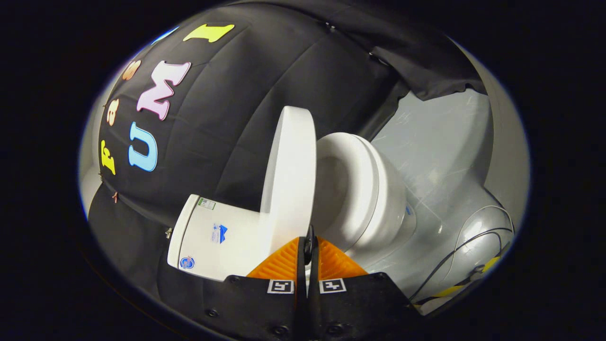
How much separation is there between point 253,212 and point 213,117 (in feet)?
1.684

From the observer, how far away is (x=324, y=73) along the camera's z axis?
1.840 ft

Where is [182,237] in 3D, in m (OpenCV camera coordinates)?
(-0.337, 0.188, 0.286)

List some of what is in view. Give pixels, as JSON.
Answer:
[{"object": "yellow strip", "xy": [490, 263]}, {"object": "lid", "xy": [291, 175]}, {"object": "seat", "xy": [352, 189]}, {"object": "shiny grey floor", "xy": [440, 156]}]

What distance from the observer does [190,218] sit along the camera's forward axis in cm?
35.9

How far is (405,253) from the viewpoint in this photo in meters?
0.427

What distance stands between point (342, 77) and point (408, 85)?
16.14 inches

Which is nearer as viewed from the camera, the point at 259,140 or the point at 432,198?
the point at 432,198

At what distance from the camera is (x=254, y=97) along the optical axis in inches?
22.40

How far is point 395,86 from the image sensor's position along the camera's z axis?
64.7cm

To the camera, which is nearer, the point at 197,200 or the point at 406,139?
the point at 197,200

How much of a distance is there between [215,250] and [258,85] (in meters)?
0.718

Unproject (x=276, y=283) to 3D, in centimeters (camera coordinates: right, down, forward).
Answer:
(-1.7, 6.7, 6.5)

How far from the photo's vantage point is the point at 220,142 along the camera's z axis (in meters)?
0.642

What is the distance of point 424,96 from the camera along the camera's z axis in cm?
53.0

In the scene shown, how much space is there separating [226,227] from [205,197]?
0.524 meters

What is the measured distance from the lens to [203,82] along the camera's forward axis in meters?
0.449
